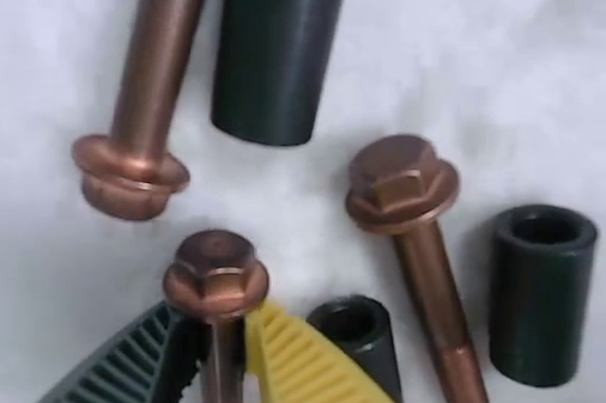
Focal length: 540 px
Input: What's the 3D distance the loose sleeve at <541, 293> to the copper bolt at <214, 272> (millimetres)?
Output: About 64 millimetres apart.
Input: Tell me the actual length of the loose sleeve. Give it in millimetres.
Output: Approximately 39 millimetres.
